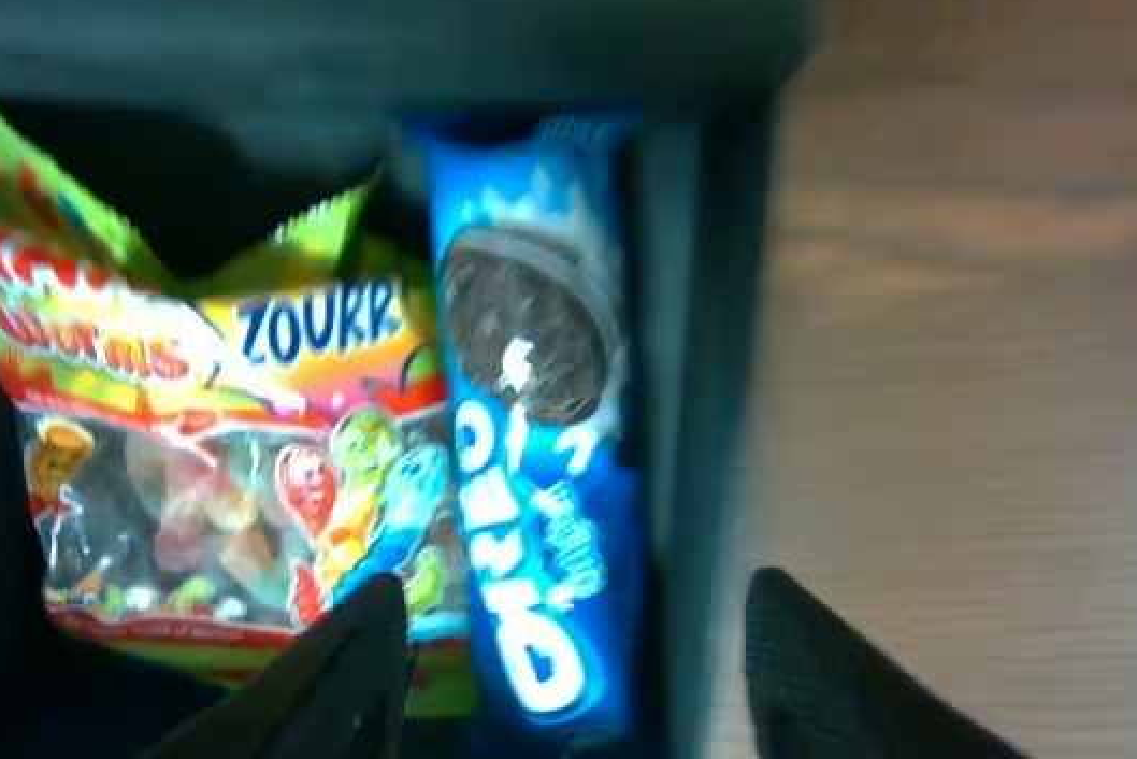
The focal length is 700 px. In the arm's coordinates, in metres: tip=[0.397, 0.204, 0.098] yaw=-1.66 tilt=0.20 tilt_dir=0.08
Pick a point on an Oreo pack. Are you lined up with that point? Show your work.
Oreo pack: at (527, 450)
Where the gripper would land: (578, 455)
Gap right in the image ≈ -0.012 m
Gap up in the image ≈ 0.001 m
Image right, in the arm's axes = (cos(yaw), sin(yaw)) = (cos(-1.66), sin(-1.66)) = (-0.089, -0.996)
Image up, in the arm's axes = (-sin(yaw), cos(yaw)) = (0.996, -0.089)
Move = gap right × image right + gap up × image up = -0.012 × (-0.089, -0.996) + 0.001 × (0.996, -0.089) = (0.002, 0.012) m
New position = tip + move = (0.397, 0.204) + (0.002, 0.012) = (0.399, 0.216) m
Length of the move = √(0.002² + 0.012²) = 0.012 m
Lined up (within 0.02 m)? 0.012 < 0.02, so yes
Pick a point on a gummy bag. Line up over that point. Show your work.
Gummy bag: at (209, 450)
Where the gripper would land: (578, 455)
Gap right in the image ≈ -0.087 m
Gap up in the image ≈ -0.001 m
Image right, in the arm's axes = (cos(yaw), sin(yaw)) = (cos(-1.66), sin(-1.66)) = (-0.089, -0.996)
Image up, in the arm's axes = (-sin(yaw), cos(yaw)) = (0.996, -0.089)
Move = gap right × image right + gap up × image up = -0.087 × (-0.089, -0.996) + (-0.001) × (0.996, -0.089) = (0.007, 0.087) m
New position = tip + move = (0.397, 0.204) + (0.007, 0.087) = (0.404, 0.291) m
Length of the move = √(0.007² + 0.087²) = 0.087 m
Lined up already (within 0.02 m)? 0.087 ≥ 0.02, so no
